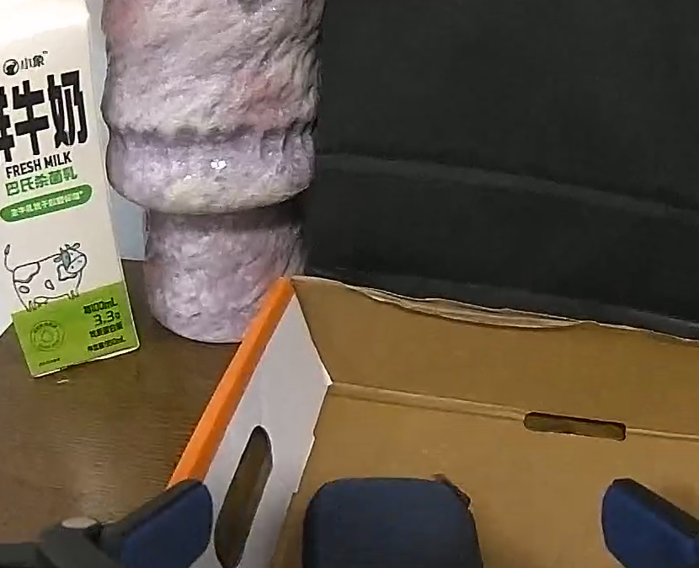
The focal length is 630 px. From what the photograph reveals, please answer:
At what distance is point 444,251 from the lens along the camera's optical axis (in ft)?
1.05

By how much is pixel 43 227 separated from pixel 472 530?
0.850 feet

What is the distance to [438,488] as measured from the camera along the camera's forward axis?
25.6 centimetres

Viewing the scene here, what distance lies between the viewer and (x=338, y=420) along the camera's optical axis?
32.1 centimetres

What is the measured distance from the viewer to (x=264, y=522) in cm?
24.3

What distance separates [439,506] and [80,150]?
24.3 centimetres

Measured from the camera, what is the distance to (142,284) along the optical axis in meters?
0.42

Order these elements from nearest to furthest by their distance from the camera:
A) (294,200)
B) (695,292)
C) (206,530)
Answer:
(206,530) → (695,292) → (294,200)

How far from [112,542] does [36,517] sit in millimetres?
206

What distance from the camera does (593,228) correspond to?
29.8 centimetres

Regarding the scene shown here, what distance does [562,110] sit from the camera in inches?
10.82

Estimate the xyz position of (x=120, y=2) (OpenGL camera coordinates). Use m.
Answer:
(-0.114, 0.138, -0.273)

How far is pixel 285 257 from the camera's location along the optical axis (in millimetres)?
367

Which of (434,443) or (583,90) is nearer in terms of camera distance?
(583,90)

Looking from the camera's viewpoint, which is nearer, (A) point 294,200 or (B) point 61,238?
(B) point 61,238

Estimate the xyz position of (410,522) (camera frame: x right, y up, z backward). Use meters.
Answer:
(0.023, -0.094, -0.235)

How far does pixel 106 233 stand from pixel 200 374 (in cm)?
9.7
